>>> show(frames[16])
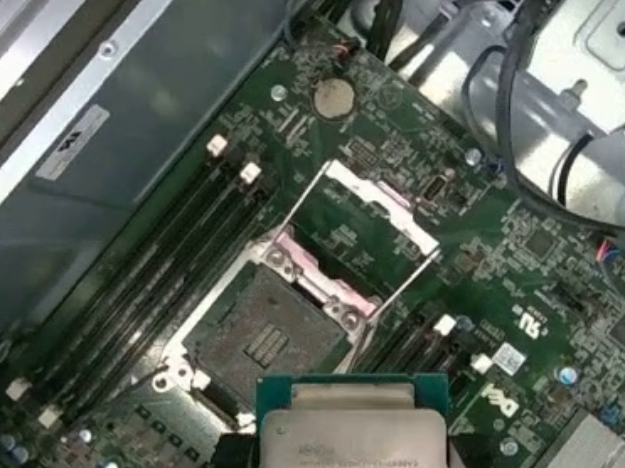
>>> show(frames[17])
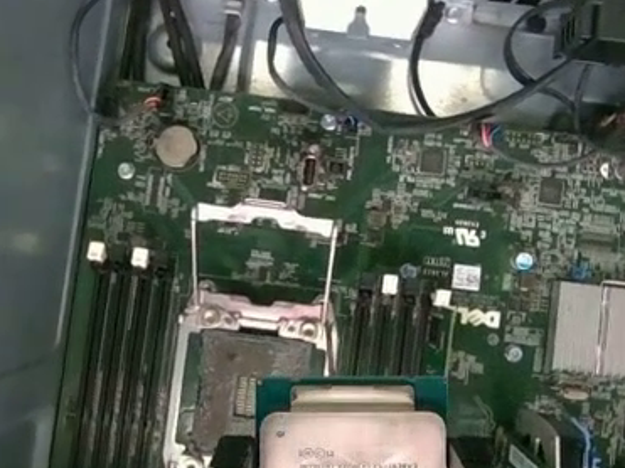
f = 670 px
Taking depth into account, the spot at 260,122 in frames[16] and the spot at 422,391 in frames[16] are 7.7 inches apart.
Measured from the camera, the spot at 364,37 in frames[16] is 13.6 inches away.
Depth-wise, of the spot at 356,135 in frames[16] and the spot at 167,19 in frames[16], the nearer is the spot at 167,19 in frames[16].
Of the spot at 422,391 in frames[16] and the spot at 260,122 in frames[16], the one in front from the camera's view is the spot at 422,391 in frames[16].
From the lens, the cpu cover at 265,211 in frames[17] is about 12.6 inches away.
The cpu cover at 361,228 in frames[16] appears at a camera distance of 12.9 inches.
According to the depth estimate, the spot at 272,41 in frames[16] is 12.7 inches from the camera.
